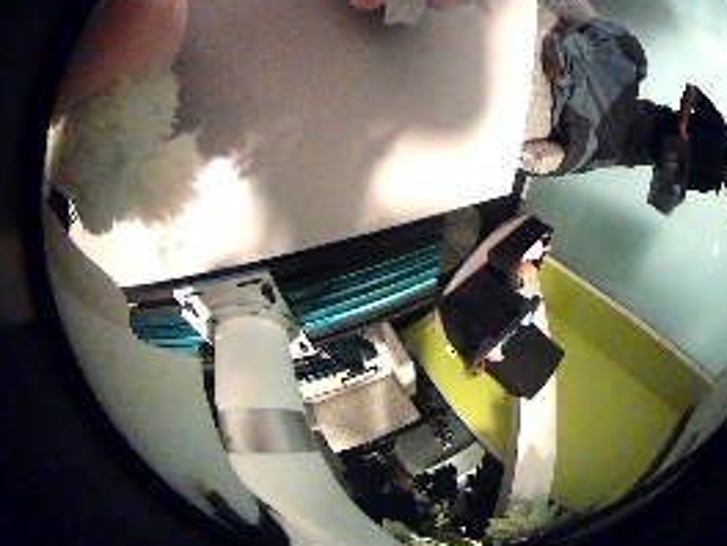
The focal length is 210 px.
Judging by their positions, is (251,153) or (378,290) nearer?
(251,153)

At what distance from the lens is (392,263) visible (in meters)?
0.29

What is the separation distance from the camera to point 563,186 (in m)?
1.10

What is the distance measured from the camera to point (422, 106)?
11.9 cm

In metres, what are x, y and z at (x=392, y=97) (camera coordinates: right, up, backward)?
(0.015, 0.121, -0.110)

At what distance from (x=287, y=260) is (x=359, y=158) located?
141 millimetres

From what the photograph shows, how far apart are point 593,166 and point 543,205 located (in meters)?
0.97

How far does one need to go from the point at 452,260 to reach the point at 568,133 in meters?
1.20

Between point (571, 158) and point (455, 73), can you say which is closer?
point (455, 73)

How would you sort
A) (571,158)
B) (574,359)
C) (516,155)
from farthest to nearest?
(574,359) → (571,158) → (516,155)

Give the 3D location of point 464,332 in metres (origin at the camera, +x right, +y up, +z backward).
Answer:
(0.377, -0.256, -0.774)

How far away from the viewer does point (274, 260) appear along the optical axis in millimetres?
225

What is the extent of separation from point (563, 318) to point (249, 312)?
7.220 ft

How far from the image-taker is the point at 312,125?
4.44 inches

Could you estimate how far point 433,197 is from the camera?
0.18m

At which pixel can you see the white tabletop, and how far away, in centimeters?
[364,128], 12.2 centimeters

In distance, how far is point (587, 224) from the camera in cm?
102.9

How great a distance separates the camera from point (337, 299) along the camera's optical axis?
0.30m
